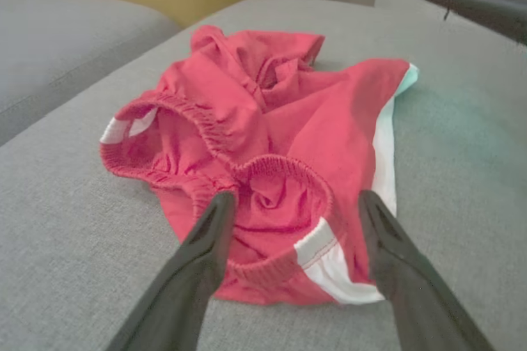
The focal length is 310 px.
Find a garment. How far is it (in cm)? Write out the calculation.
Location: (258, 127)
Edges: (101, 140), (394, 186)
Span in pixels = √((394 − 101)² + (186 − 140)²) = 297 px
True span ≈ 20.2 cm
Depth = focal length × true span ÷ span in pixels = 310 × 20.2 ÷ 297 = 21.1 cm
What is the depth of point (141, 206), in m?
0.22
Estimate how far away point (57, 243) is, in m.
0.20
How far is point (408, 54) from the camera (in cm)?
36.8
